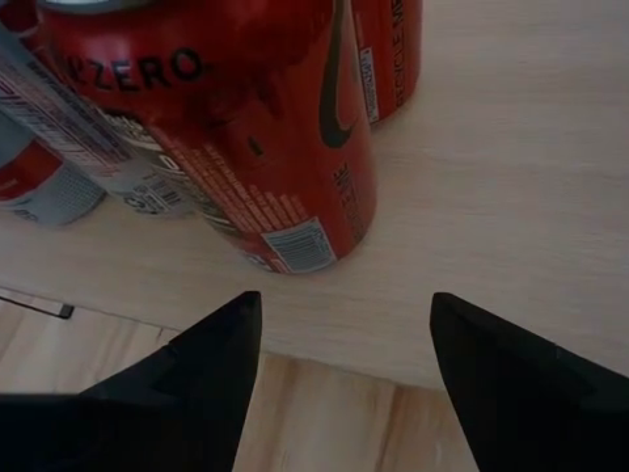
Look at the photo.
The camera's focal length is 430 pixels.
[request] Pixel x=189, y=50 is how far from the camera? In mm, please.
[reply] 71 mm
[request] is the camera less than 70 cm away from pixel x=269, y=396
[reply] yes
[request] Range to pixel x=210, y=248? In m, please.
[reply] 0.186 m
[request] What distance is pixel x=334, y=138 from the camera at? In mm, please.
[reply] 103 mm
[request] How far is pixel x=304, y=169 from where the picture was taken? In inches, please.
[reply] 4.1 in
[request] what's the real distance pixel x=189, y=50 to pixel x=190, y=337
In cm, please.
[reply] 5.0 cm
